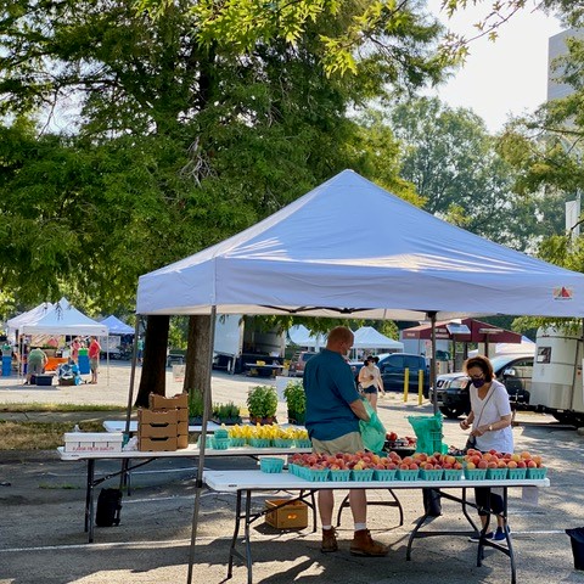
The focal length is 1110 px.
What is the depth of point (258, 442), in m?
11.422
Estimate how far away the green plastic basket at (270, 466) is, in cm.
921.9
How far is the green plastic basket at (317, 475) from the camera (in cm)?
862.5
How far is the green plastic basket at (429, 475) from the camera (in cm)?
897.7
